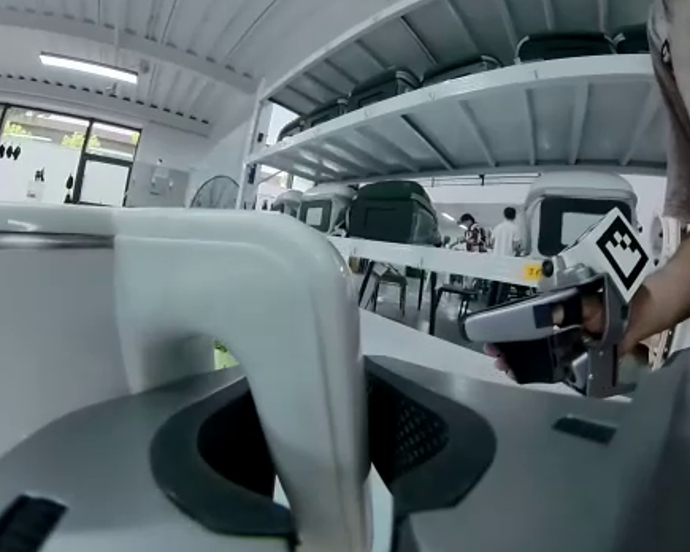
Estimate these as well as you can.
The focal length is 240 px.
whether the spot at <451, 192> is farther from the viewer than the spot at <314, 110> Answer: Yes
How distant is the spot at <97, 183> from the spot at <143, 121> (metres)? Digits only. Answer: 1.25
If I'm looking through this camera, how far away is the spot at <143, 121> (metres)? Digits only. Answer: 2.51
From the camera's point of view, which is nearer: the spot at <511, 200> or the spot at <492, 140>? Answer: spot at <492, 140>
